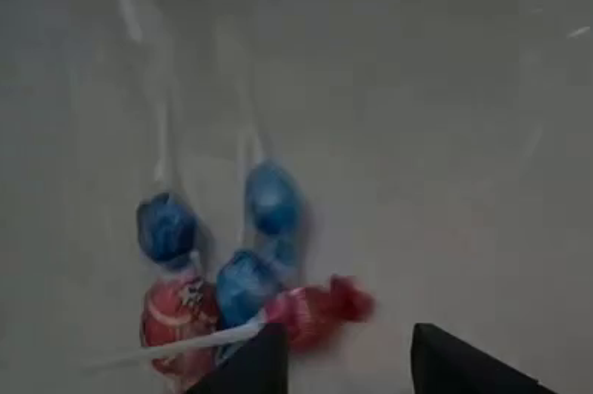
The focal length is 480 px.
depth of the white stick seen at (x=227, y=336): 15.0 centimetres
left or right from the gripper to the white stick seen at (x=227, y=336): left
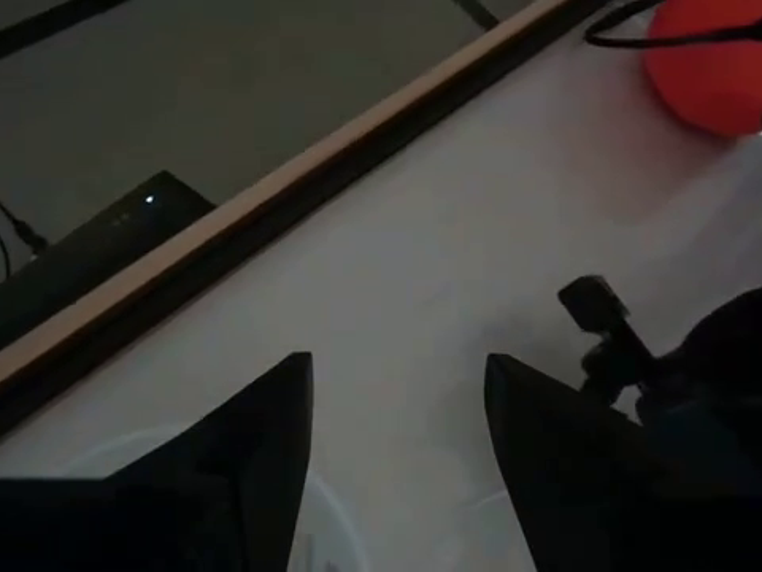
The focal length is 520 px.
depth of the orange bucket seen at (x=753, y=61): 38.3 centimetres
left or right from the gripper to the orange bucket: right
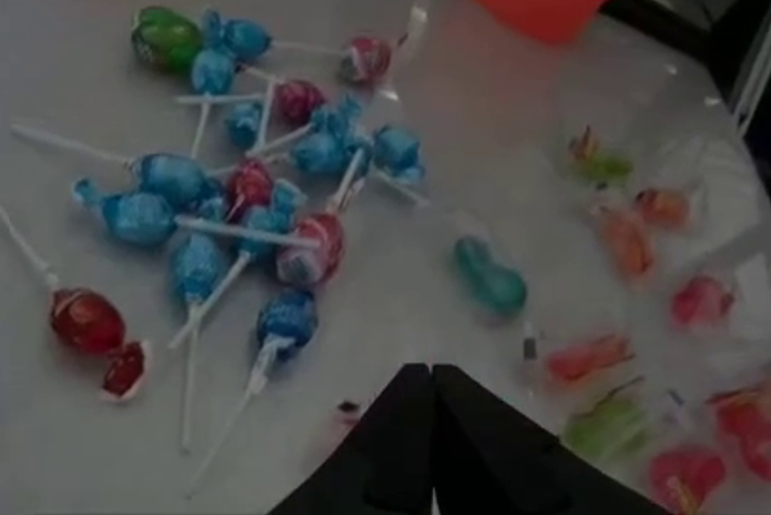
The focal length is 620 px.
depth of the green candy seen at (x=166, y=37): 28.7 centimetres
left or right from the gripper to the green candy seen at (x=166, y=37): left
